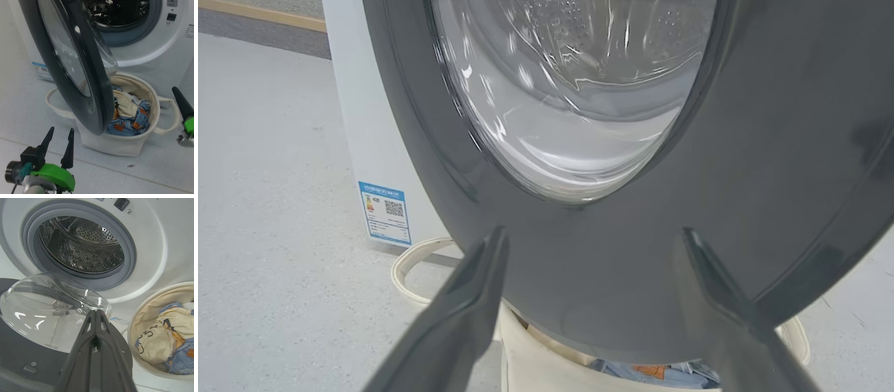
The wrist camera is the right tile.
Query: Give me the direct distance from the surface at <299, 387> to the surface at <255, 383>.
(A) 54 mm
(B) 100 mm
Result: A
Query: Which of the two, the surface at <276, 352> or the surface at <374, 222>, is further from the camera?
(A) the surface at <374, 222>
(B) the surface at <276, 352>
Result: A
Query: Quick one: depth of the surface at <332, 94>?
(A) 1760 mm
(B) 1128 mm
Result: B
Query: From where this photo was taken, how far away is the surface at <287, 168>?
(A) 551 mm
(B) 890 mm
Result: B
